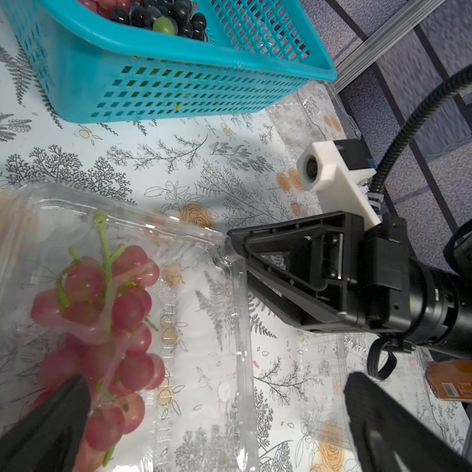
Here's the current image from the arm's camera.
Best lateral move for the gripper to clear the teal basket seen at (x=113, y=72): right.
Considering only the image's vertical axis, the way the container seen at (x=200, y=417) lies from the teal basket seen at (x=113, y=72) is down.
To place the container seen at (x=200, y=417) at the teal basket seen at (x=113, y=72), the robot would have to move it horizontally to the left in the image.
